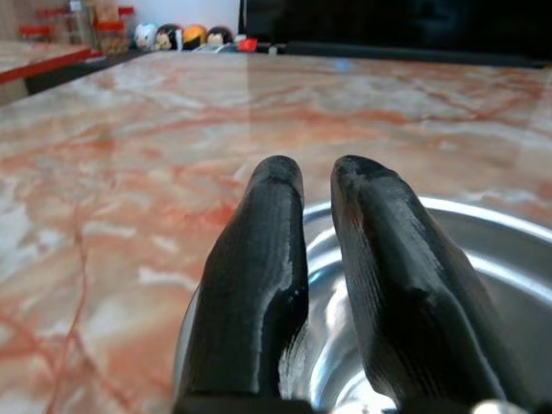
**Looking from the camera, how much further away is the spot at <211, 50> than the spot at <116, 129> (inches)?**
About 37.5 inches

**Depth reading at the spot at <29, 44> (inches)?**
About 34.3 inches

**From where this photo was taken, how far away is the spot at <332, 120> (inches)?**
About 17.6 inches

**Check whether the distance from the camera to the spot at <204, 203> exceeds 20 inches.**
No

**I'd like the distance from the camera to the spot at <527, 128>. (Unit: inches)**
About 17.2 inches

